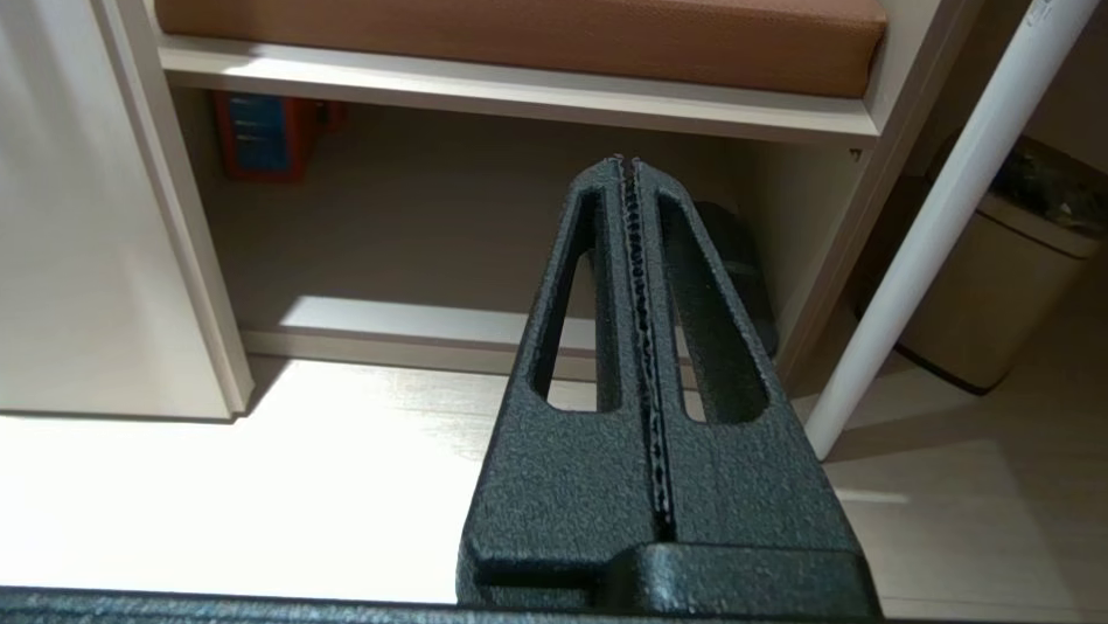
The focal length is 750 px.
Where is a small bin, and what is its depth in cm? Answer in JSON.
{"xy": [1053, 207], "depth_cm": 81.5}
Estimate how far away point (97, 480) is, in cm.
80.8
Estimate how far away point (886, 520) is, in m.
0.851
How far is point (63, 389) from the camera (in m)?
0.828
